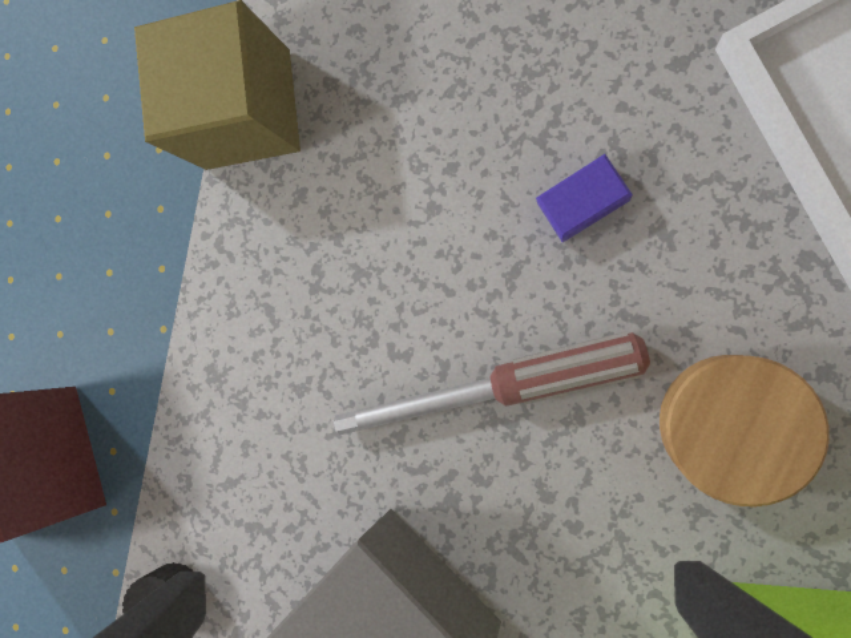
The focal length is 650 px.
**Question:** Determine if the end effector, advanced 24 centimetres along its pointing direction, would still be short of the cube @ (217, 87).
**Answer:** Nope.

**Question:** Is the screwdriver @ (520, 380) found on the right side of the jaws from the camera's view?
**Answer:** Yep.

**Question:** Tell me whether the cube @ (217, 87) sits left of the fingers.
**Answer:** Yep.

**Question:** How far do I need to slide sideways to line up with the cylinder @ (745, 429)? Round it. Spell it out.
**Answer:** Right ten centimetres.

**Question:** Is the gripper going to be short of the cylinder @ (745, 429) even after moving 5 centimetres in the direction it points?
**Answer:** Yep.

